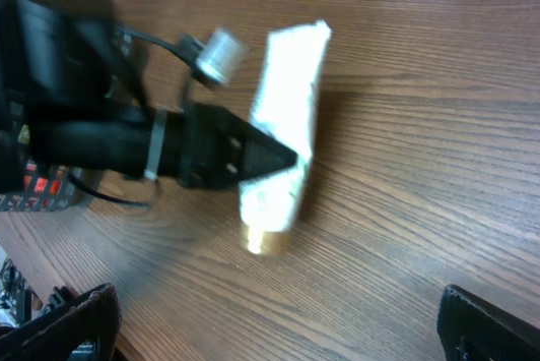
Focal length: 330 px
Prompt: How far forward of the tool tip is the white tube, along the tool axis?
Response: 233 millimetres

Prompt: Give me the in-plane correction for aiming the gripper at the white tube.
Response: 5 millimetres right / 5 millimetres up

